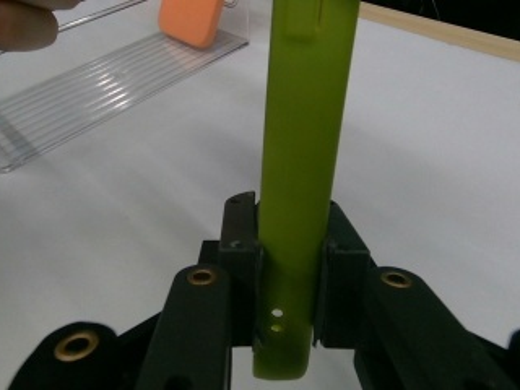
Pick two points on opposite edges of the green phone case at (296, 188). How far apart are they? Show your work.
Actual size ≈ 1.4 cm
Edges: (262, 186), (330, 191)
Size in pixels = √((330 − 262)² + (191 − 186)²) = 68 px
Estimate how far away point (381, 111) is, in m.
0.26
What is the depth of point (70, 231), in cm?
20.5
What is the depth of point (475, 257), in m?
0.18
